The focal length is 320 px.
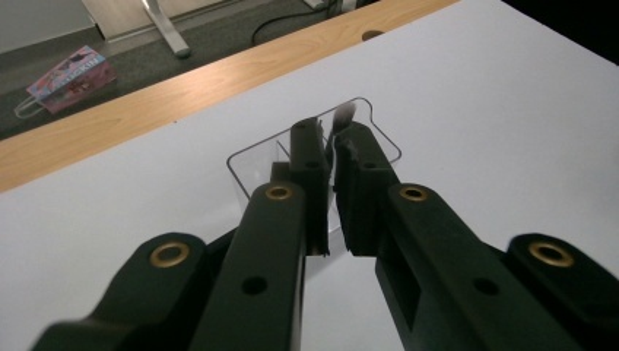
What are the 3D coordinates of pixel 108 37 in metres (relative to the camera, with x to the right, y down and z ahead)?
(-0.904, -0.622, 1.413)

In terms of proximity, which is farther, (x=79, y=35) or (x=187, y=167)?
(x=79, y=35)

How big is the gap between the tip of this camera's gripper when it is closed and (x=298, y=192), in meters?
0.03

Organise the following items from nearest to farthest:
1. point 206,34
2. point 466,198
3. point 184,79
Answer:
point 466,198 < point 184,79 < point 206,34

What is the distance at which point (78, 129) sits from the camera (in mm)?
387

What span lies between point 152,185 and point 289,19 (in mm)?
1459

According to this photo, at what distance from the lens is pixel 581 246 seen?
0.32 metres

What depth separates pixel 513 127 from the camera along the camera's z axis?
1.323 ft

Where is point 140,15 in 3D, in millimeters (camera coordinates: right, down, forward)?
(-790, -750, 1471)

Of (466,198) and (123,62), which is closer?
(466,198)

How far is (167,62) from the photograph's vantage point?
1355mm

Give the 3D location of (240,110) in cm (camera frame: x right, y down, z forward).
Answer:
(-8.6, -8.1, 39.2)

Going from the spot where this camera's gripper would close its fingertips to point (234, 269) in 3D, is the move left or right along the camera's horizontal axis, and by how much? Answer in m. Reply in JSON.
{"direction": "left", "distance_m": 0.018}

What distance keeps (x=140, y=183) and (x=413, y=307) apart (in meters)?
0.33

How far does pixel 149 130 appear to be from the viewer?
15.44 inches

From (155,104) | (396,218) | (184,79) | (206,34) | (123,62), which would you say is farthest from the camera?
(206,34)

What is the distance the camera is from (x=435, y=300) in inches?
2.21

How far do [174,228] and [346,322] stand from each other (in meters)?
0.18

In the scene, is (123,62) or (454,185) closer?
(454,185)

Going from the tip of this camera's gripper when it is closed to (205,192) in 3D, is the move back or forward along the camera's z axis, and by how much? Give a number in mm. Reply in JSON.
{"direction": "forward", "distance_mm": 220}

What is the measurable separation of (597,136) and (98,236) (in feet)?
1.93

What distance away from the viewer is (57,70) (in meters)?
1.18

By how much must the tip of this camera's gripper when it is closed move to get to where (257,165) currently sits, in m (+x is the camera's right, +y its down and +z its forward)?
(-0.046, -0.003, 0.147)

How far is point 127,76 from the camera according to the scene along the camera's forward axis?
1.29m

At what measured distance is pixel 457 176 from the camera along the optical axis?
0.36m

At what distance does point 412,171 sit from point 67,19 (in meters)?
1.59

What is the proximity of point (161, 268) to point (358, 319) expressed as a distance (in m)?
0.24
